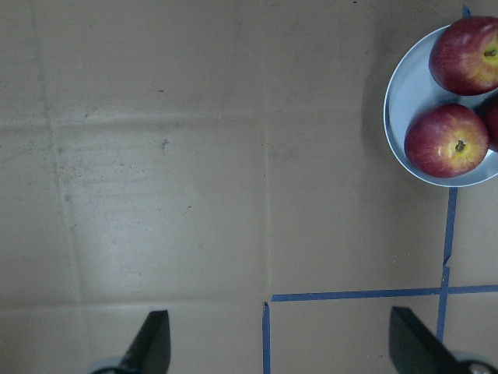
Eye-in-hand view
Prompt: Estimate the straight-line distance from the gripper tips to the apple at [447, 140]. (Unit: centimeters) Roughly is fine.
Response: roughly 30 cm

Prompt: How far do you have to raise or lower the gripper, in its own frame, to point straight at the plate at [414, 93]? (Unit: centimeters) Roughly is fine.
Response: Go 14 cm up.

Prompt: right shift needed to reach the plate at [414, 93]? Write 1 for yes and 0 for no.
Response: 1

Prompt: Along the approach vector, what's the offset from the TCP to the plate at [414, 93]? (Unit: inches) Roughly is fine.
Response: Close to 11 in.

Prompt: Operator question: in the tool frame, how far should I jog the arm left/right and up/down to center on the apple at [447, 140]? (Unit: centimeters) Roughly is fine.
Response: Shift 18 cm right and 8 cm up.

